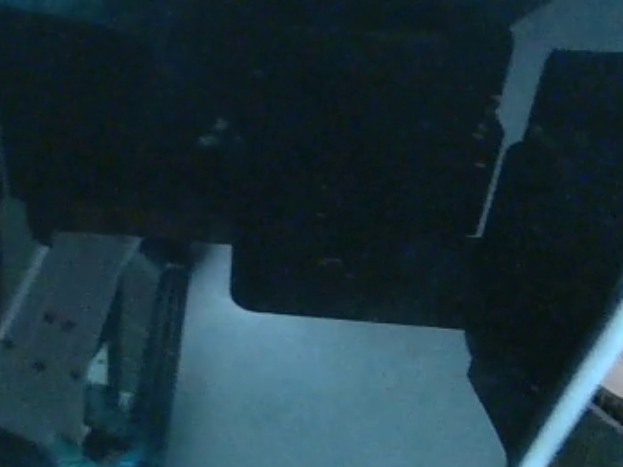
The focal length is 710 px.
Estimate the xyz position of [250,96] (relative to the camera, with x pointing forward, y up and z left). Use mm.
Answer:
(69, 14, 6)

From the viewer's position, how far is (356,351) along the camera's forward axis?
0.085 m

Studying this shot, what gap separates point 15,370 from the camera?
0.271 feet

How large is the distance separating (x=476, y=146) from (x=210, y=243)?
0.096ft

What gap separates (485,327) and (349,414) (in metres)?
0.020

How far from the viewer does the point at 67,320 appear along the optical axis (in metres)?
0.080

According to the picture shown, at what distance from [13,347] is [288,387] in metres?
0.033

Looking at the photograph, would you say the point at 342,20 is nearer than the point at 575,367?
Yes

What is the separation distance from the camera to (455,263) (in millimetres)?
80

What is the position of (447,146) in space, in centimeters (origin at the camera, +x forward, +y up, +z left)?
(7.3, 0.9, -1.4)

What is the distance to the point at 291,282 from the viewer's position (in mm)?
80

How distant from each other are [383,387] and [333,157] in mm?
31

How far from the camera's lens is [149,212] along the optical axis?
0.074 metres

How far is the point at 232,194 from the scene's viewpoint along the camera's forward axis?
2.91 inches

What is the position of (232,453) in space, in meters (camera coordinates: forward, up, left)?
(0.092, -0.028, 0.010)

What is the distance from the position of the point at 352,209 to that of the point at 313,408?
0.091 feet

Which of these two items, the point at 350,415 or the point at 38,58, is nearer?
the point at 38,58

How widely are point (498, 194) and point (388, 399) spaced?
29 mm

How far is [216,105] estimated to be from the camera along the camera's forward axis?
69mm

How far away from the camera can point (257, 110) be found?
0.069 metres

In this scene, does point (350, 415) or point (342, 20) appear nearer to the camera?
point (342, 20)
